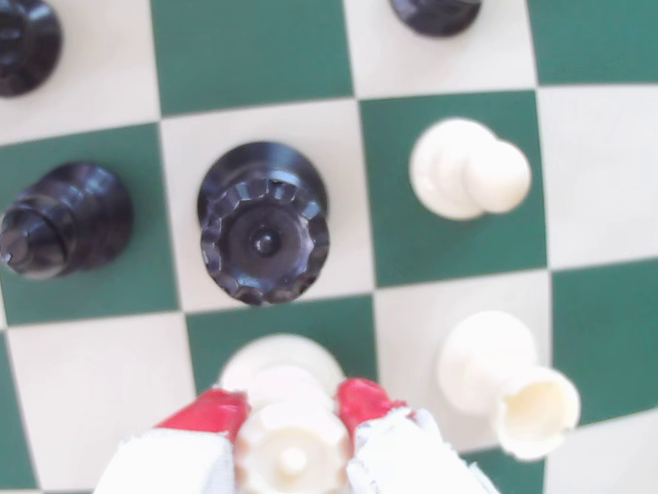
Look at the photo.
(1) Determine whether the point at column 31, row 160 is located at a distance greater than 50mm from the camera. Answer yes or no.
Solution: yes
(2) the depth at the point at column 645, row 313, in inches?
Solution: around 6.0in
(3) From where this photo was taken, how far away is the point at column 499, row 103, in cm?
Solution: around 14.2cm
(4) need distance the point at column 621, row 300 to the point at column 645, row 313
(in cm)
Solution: around 0.8cm
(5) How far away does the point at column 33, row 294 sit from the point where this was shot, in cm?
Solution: around 13.8cm
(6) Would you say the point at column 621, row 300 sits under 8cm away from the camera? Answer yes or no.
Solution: no
